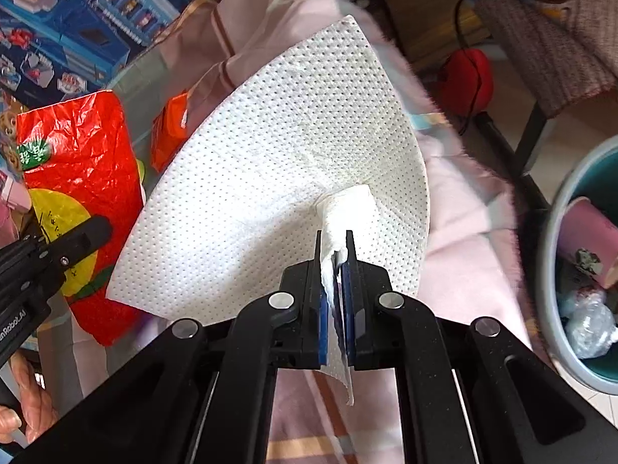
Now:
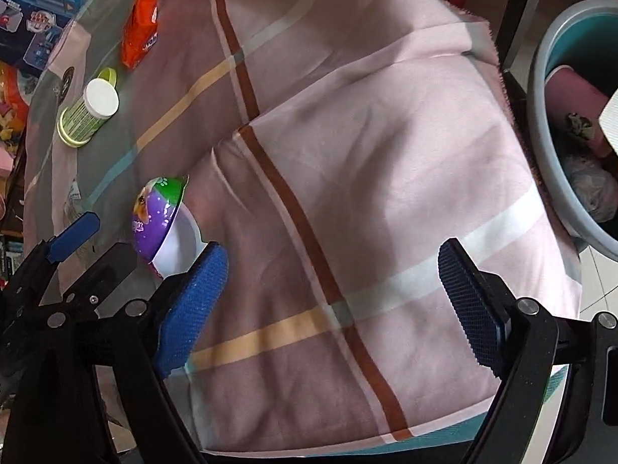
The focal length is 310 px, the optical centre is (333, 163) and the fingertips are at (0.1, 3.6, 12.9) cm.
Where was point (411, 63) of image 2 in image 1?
[430, 261]
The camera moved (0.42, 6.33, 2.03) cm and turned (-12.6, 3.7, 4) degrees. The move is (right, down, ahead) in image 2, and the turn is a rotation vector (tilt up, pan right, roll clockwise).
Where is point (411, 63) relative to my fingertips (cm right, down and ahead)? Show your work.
In image 1: (430, 261)
Lens distortion: too large to triangulate
Depth ≈ 14.4 cm
Right of the camera ≈ 3.9 cm
Down from the camera ≈ -5.0 cm
From the fingertips = (right, down, depth) − fingertips = (3.9, -5.0, 14.4) − (0.1, 3.6, 12.9) = (3.8, -8.6, 1.5) cm
Would closing now pinch that exact spot? no
